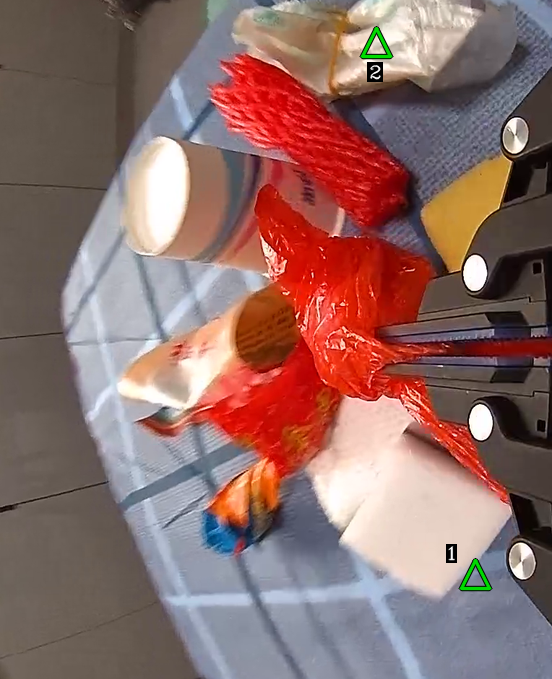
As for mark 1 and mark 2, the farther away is mark 1.
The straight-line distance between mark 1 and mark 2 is nine inches.
